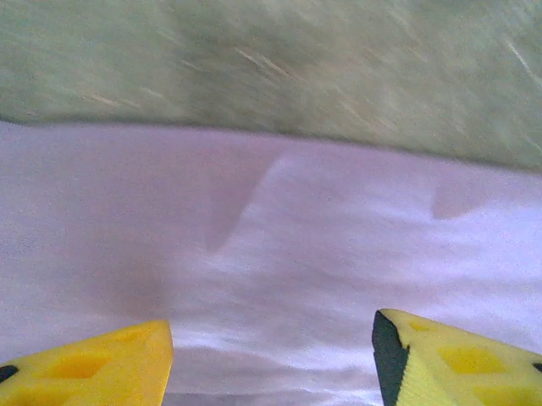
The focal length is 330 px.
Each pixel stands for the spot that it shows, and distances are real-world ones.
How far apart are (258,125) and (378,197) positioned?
0.04 metres

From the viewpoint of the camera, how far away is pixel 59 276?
101 millimetres

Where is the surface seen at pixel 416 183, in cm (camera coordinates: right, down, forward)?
(4.5, -0.6, 10.0)

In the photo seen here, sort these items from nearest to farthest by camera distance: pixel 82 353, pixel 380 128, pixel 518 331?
pixel 82 353
pixel 380 128
pixel 518 331

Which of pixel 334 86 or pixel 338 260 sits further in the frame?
pixel 338 260

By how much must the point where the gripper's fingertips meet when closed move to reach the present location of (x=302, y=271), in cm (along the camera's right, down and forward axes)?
(1.1, -1.3, 1.5)

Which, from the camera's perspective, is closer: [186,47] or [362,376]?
[186,47]

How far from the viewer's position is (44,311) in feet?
0.35

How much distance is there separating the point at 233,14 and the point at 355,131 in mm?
43

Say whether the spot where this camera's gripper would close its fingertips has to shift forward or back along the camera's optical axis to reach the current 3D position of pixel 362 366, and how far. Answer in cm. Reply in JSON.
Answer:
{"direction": "forward", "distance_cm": 3.6}

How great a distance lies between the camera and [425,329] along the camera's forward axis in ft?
0.25

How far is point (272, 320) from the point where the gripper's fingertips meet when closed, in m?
0.02

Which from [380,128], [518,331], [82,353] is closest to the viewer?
[82,353]

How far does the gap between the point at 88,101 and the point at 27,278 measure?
59mm

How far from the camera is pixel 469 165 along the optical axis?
100 millimetres

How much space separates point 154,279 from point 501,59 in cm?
11.8

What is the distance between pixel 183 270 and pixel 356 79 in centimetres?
7.5

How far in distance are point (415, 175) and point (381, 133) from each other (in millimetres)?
18

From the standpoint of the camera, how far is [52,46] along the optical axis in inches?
3.05

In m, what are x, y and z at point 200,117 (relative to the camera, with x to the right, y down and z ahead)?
(-0.017, -0.023, 0.087)

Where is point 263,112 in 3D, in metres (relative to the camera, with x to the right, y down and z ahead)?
(-0.001, -0.024, 0.088)

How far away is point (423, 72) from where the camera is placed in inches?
3.46

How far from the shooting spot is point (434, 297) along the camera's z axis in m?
0.12

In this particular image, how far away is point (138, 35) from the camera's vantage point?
7.8cm

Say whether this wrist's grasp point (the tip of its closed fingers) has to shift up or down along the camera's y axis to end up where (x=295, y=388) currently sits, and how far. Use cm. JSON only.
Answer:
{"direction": "down", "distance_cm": 3.8}

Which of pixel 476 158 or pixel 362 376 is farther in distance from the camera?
pixel 362 376

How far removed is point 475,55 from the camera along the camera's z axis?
3.45 inches
